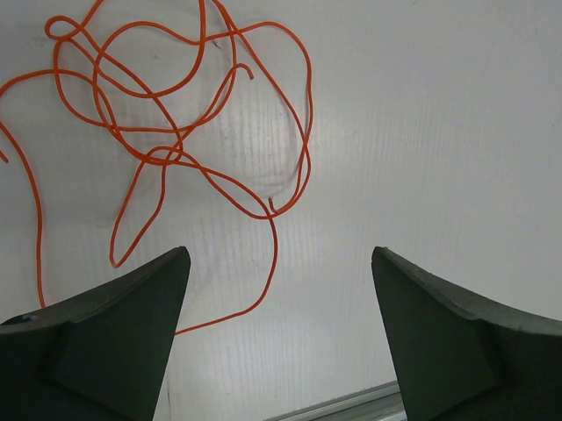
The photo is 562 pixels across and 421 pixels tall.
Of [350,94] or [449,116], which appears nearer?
[350,94]

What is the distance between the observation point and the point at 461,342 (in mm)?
77

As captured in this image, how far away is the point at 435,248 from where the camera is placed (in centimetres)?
28.2

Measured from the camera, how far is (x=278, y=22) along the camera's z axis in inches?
7.66

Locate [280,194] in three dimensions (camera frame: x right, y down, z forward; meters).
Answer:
(-0.002, -0.014, 0.223)

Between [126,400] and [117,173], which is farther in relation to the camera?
[117,173]

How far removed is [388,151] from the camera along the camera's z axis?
0.795ft

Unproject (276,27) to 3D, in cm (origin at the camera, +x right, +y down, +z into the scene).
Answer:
(-0.4, -10.7, 19.5)

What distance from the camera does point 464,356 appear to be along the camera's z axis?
0.247 ft

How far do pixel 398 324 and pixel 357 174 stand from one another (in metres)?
0.138

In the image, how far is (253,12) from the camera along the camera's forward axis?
7.43 inches

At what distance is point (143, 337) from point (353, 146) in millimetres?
177

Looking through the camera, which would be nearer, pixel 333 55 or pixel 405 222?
pixel 333 55

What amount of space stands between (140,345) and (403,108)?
217 millimetres

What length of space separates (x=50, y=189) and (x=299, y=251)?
0.495 feet

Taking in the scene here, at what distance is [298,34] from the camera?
0.200 m

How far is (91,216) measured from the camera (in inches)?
7.42

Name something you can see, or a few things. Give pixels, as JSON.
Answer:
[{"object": "orange wire", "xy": [167, 132]}]
